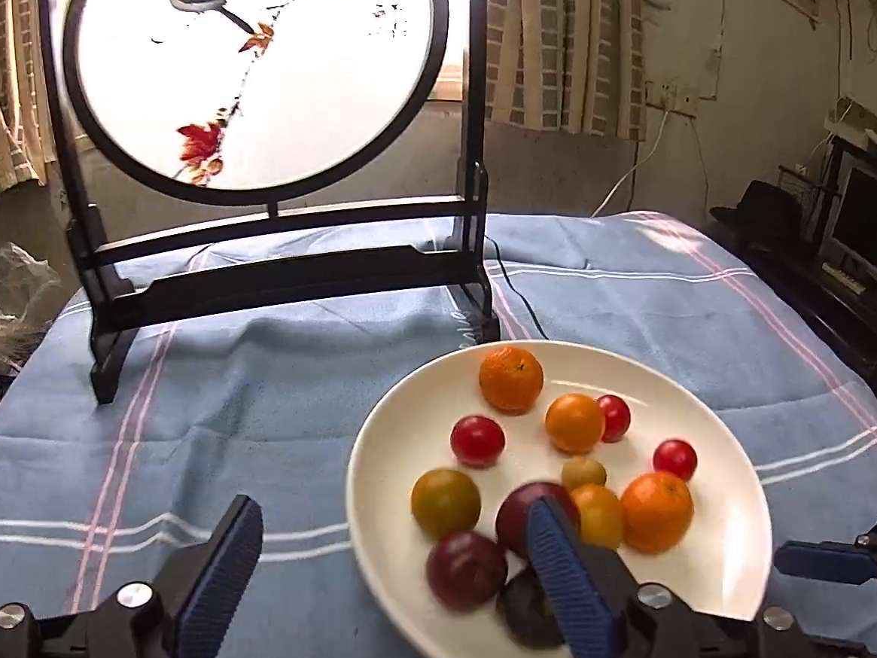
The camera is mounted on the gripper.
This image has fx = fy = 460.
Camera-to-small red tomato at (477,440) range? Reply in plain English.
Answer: Measured from the camera, the small red tomato at (477,440) is 26.5 cm away.
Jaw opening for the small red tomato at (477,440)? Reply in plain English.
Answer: The true width of the small red tomato at (477,440) is 3.2 cm.
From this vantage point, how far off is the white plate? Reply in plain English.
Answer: The camera depth at the white plate is 20.4 cm.
